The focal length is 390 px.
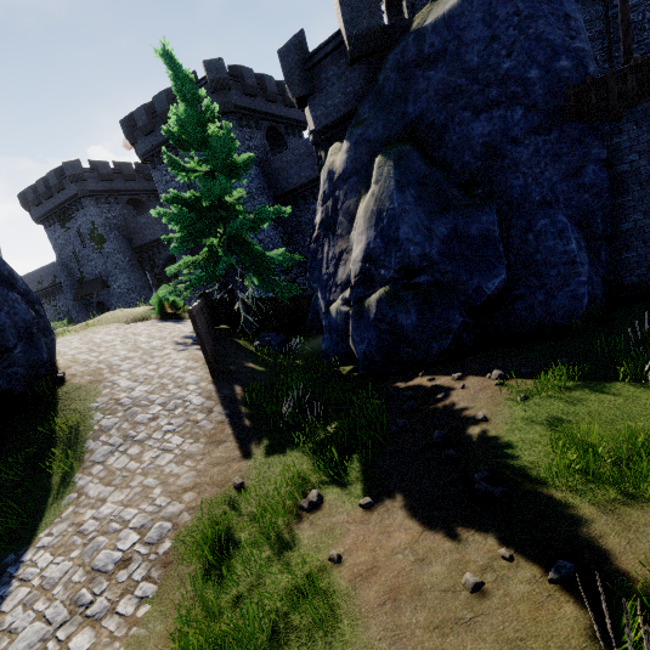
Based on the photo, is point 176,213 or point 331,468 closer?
point 331,468

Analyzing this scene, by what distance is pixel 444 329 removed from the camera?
32.8ft

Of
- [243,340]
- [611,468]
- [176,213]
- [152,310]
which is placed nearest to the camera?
[611,468]

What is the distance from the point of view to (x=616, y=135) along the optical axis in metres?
10.0

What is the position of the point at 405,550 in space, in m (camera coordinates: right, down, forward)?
(0.98, 2.76, 4.56)

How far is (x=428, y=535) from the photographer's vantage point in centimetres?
470

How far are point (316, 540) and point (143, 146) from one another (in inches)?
1416

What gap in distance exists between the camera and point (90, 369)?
11.9 metres

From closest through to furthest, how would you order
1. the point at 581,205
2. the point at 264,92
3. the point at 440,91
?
the point at 581,205 < the point at 440,91 < the point at 264,92

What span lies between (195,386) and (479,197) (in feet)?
30.1

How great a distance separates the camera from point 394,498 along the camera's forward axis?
18.2 feet

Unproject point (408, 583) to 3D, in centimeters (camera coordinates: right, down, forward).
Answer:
(93, 287, 411)

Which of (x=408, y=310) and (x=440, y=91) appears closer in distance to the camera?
(x=408, y=310)

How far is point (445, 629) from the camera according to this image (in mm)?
3518

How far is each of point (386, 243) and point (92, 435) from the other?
345 inches

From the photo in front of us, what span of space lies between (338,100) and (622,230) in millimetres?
11080

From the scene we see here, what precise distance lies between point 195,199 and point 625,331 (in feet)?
47.3

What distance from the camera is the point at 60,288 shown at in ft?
174

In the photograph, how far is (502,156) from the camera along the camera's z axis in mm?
10705

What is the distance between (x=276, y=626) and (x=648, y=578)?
145 inches

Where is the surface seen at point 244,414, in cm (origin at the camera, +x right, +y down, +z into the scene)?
(-185, 212, 903)

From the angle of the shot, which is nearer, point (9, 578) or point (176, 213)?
point (9, 578)

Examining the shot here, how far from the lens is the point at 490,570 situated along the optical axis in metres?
3.98
